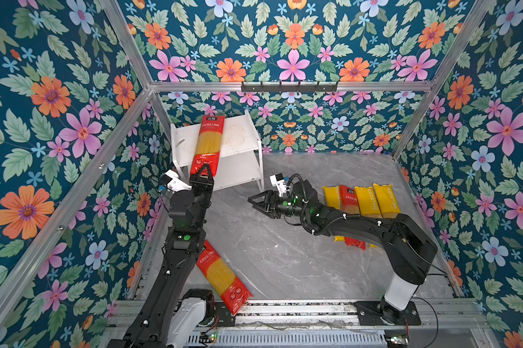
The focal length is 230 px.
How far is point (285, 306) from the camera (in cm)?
78.4
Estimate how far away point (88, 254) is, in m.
0.69
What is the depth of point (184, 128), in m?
0.85
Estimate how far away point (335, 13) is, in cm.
75.3
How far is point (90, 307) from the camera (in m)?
0.69
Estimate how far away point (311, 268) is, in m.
0.86
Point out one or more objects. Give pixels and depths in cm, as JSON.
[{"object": "aluminium front rail", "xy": [458, 315], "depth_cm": 76.2}]
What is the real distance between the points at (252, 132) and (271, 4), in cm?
41.5
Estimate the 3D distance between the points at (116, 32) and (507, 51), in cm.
124.9
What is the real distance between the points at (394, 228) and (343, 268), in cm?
41.7
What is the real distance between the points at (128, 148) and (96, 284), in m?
0.47
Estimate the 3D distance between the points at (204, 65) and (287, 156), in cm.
58.6
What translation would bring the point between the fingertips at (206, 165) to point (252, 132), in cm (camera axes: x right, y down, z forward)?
13.7, -12.5, 9.6
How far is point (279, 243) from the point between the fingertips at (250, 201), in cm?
26.0
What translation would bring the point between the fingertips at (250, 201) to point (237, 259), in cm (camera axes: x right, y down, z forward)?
-6.7, 24.2, 12.0
